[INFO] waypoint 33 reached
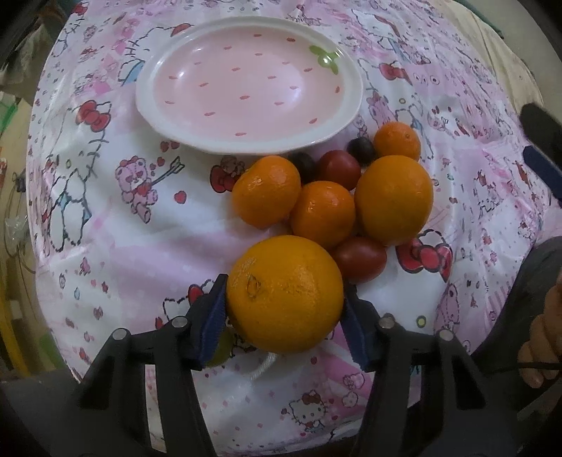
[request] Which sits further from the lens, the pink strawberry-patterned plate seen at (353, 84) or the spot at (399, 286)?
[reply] The pink strawberry-patterned plate seen at (353, 84).
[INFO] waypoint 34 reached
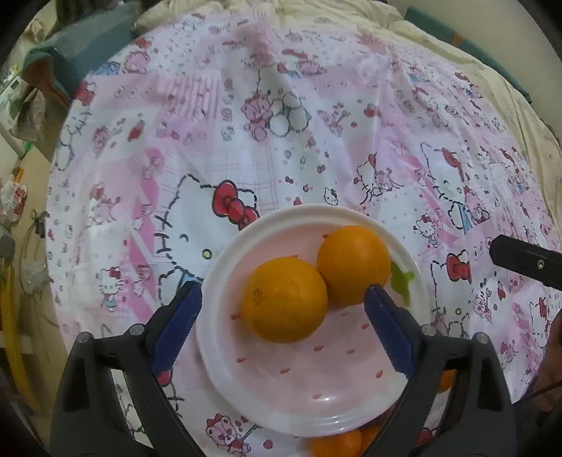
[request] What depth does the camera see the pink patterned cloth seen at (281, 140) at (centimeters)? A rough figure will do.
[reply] ~23 cm.
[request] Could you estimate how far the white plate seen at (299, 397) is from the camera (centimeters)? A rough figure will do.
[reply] ~14 cm.
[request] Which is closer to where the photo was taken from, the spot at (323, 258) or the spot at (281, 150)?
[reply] The spot at (323, 258).
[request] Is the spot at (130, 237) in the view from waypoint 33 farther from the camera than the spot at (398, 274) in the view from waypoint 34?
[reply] No.
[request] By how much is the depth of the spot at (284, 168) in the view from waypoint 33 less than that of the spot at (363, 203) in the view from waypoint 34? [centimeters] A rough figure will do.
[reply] 9 cm.
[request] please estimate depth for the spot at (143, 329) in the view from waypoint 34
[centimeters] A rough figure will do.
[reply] ~6 cm.
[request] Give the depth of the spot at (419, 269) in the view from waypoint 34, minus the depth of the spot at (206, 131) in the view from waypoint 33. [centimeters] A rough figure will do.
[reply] 5 cm.
